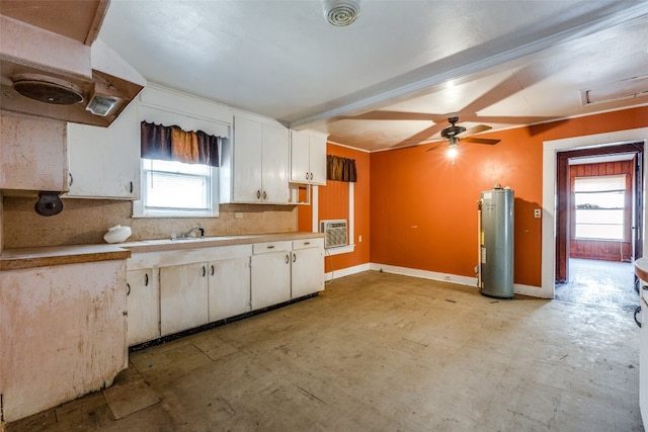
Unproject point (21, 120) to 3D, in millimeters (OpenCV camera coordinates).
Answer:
(-1770, -557, 1689)

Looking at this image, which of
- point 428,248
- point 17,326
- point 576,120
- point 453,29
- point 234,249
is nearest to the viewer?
point 17,326

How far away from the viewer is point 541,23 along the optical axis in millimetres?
2027

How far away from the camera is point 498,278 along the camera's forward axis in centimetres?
417

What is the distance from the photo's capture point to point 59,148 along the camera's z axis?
5.86 ft

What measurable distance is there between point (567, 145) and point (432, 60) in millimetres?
2864

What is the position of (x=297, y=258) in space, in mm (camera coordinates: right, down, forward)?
(-370, 587, 3979)

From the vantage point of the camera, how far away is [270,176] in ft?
13.3

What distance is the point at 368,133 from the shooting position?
4734 mm

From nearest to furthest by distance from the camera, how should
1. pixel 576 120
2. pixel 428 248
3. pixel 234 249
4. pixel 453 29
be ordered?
1. pixel 453 29
2. pixel 234 249
3. pixel 576 120
4. pixel 428 248

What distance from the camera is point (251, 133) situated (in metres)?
3.83

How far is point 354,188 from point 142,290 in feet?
13.7

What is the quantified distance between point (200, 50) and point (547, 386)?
3.69m

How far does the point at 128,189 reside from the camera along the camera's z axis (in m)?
2.77

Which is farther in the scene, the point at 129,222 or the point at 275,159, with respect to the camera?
the point at 275,159

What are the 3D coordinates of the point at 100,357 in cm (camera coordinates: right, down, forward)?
(-157, 100, 203)

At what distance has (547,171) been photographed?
416cm

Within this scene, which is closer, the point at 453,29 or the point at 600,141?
the point at 453,29

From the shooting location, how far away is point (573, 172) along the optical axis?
7652 mm

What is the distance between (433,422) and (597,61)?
3176 mm

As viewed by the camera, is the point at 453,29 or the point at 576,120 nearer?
the point at 453,29

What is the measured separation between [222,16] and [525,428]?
10.5ft

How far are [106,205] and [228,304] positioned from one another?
62.0 inches
